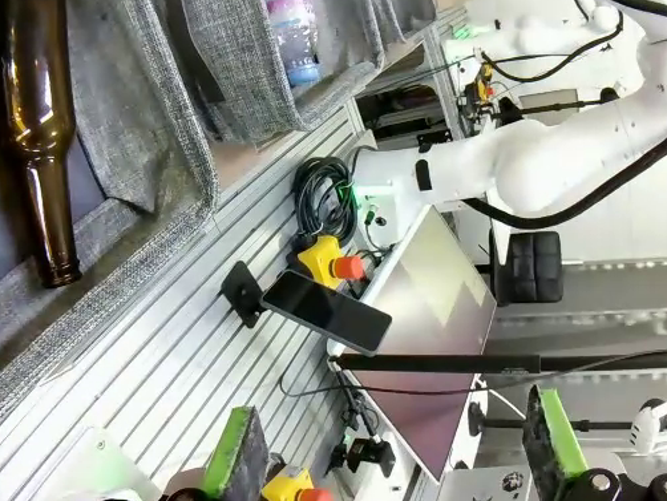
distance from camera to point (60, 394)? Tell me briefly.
About 15.6 inches from the camera.
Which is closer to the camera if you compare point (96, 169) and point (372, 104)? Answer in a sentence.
Point (96, 169) is in front.
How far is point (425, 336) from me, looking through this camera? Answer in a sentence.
Its depth is about 37.8 inches.
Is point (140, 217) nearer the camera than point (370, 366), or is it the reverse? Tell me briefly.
point (140, 217)
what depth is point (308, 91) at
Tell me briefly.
Depth: 19.7 inches.
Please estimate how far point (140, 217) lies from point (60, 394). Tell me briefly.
8.5 inches
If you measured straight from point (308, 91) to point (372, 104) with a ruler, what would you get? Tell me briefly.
About 73.4 inches.
